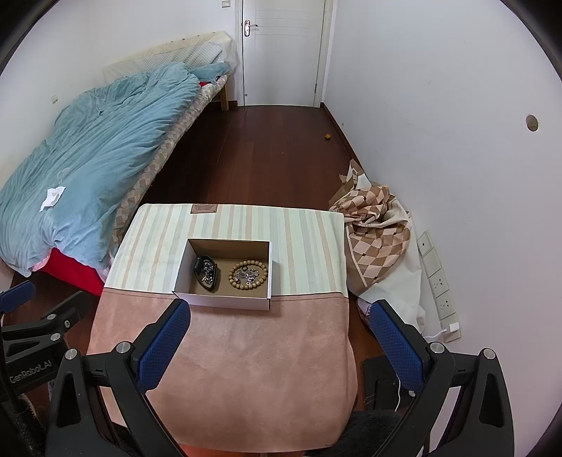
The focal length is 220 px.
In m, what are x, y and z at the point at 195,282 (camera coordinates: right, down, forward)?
(-0.183, 0.095, 0.440)

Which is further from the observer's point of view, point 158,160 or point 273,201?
point 273,201

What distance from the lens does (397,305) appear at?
0.663 metres

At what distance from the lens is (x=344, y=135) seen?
161.2 centimetres

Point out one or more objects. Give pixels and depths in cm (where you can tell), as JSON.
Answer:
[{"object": "wooden bead bracelet", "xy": [248, 275]}, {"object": "shallow white cardboard box", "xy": [224, 300], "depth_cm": 37.4}, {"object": "white door", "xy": [281, 53], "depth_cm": 161.4}, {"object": "dark bracelet", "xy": [206, 271]}]

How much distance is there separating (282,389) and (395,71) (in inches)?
52.34

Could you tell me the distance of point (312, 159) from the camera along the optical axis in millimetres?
1511

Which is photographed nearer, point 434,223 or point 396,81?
point 434,223

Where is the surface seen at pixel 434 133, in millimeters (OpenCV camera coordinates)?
(602, -409, 608)

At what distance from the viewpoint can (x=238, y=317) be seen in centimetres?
40.6

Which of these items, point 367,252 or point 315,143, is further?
point 315,143

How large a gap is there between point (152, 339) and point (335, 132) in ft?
6.876

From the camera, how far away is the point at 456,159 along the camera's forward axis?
0.522 meters

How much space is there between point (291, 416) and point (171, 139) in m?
1.094

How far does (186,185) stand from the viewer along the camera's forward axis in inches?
50.88

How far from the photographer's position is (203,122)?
1.853m

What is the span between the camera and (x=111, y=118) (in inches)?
34.02

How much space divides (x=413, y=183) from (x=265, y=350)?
2.894ft
